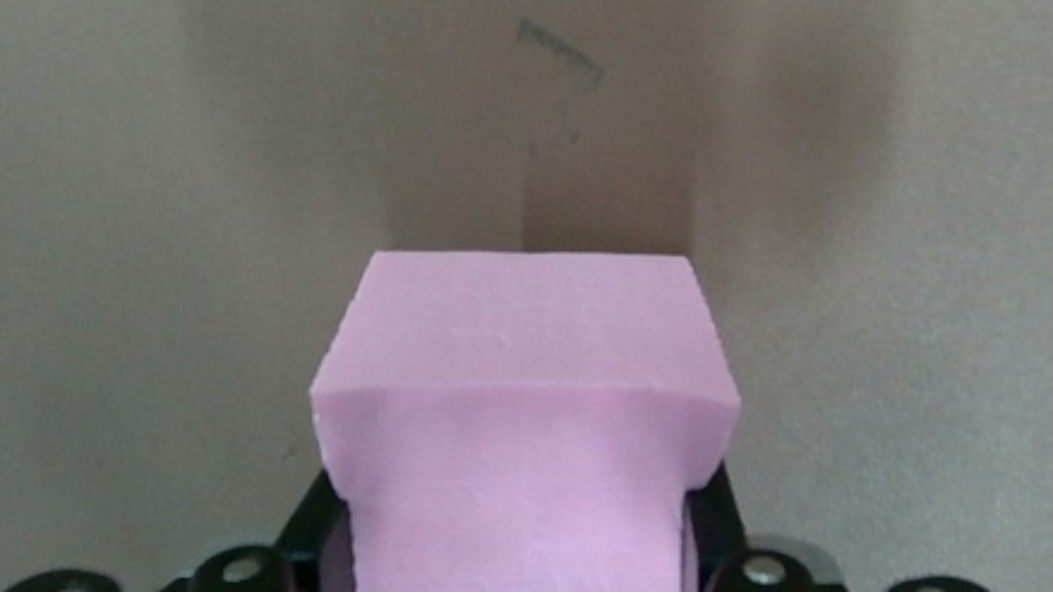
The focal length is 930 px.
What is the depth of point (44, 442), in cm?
24.1
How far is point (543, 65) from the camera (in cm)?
19.1
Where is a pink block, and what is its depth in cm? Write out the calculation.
Position in the image: (521, 413)
Edges: (341, 492), (684, 492)
Span in pixels = 684 − 341 = 343 px
Physical span ≈ 5.1 cm
Distance from the camera = focal length × physical span / span in pixels = 930 × 5.1 / 343 = 13.8 cm
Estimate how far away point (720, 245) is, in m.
0.191
